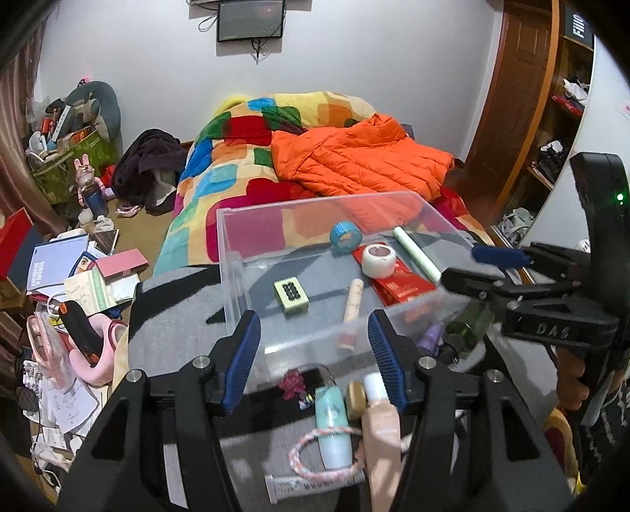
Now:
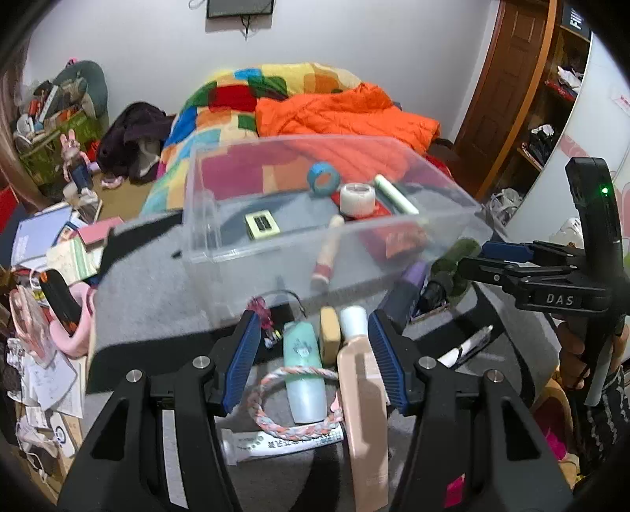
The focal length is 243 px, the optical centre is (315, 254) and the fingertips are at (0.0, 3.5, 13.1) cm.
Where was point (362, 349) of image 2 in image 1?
[383, 410]
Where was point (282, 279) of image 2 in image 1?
[313, 352]
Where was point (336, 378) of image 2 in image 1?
[360, 434]
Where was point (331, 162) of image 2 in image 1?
[352, 217]
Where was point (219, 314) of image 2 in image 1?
[257, 380]
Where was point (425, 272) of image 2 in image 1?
[440, 334]
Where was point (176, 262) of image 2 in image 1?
[211, 329]
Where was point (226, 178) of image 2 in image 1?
[251, 236]
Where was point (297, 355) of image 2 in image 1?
[327, 416]
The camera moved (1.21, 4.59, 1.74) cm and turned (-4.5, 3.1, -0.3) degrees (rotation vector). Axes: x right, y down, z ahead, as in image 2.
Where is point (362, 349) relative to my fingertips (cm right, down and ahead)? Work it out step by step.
In image 1: (383, 410)
Lens distortion: too large to triangulate
Estimated depth ≈ 14.9 cm
Right of the camera ≈ 3.1 cm
Down from the camera ≈ 6.3 cm
From the fingertips = (right, down, depth) − fingertips = (3.1, 6.3, 14.9) − (0.0, 3.5, 13.1) = (3.1, 2.8, 1.8) cm
Between the fingers? no
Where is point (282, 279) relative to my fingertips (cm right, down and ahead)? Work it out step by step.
In image 1: (313, 352)
Lens distortion: too large to triangulate
Estimated depth ≈ 15.8 cm
Right of the camera = (x − centre x) × depth ÷ focal length = (282 − 315) × 15.8 ÷ 243 = -2.1 cm
Down from the camera = (y − centre y) × depth ÷ focal length = (279 − 254) × 15.8 ÷ 243 = 1.6 cm
From the fingertips = (right, down, depth) − fingertips = (-2.1, 1.6, 15.8) − (0.0, 3.5, 13.1) = (-2.1, -1.9, 2.7) cm
Between the fingers? no
